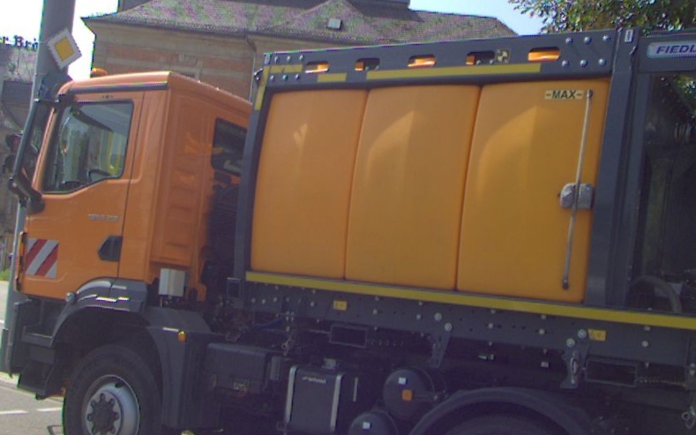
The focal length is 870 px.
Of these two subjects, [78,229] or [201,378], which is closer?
[201,378]

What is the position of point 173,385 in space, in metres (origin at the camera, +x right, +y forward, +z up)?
(-1.19, 5.80, -1.09)

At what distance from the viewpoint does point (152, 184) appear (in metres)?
6.32

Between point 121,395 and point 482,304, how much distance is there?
9.33 ft

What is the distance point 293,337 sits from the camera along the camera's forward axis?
746 cm

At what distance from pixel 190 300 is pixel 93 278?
2.45 feet

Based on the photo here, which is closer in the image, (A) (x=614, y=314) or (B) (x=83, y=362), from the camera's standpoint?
(A) (x=614, y=314)

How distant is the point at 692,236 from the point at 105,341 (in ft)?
14.9

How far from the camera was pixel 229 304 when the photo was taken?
6.93 meters

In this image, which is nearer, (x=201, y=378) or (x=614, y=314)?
(x=614, y=314)

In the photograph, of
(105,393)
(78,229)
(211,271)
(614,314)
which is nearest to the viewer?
(614,314)

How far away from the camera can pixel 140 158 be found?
6.42 meters

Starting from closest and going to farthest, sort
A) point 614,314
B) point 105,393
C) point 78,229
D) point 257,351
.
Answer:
point 614,314
point 257,351
point 105,393
point 78,229

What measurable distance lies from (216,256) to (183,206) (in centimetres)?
43

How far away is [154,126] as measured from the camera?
21.0ft

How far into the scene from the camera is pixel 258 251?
5.75 meters

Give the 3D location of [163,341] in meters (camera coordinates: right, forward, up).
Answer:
(-1.29, 5.95, -0.82)

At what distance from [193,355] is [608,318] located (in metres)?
2.82

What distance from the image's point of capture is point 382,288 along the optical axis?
16.9 feet

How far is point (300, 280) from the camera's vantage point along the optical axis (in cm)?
544

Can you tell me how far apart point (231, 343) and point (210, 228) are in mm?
926

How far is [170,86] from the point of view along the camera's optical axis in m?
6.46

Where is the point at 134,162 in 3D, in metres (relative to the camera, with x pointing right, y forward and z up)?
(-1.59, 6.44, 0.38)
